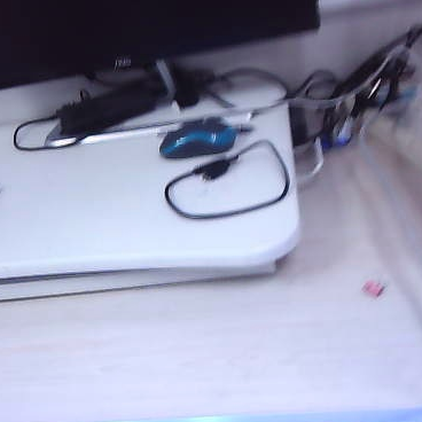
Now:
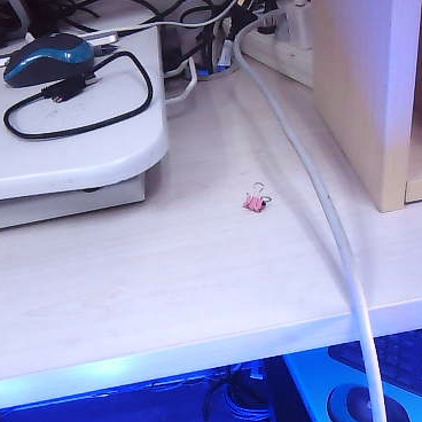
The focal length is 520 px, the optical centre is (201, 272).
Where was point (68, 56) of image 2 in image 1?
[215, 140]
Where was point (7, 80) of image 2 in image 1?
[163, 154]
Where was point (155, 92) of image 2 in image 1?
[291, 182]
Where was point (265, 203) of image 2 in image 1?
[382, 289]
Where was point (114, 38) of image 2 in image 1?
[250, 115]
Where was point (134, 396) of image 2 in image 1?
hidden
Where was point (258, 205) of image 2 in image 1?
[376, 291]
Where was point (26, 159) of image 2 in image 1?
[187, 237]
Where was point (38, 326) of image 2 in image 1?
[193, 378]
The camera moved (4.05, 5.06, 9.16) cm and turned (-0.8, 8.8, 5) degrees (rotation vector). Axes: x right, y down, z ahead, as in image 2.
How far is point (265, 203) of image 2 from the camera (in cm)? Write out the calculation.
In image 1: (382, 289)
Lens distortion: small
With the camera's turn undone = (382, 289) rotated by (0.8, -8.8, -5) degrees = (297, 269)
Parallax in y = 269 − 203 = 66 px
Pixels from centre = 269 − 272 = -3 px
Depth = (focal length × move down − pixels from centre × move ahead) ÷ parallax = (520 × 5.06 − (-3) × 9.16) ÷ 66 = (2631.2 − (-27.48)) ÷ 66 = 2658.68 ÷ 66 = 40.3 cm
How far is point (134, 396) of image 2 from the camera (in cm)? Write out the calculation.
In image 1: hidden, so can't triangulate
Depth ≈ 122.7 cm
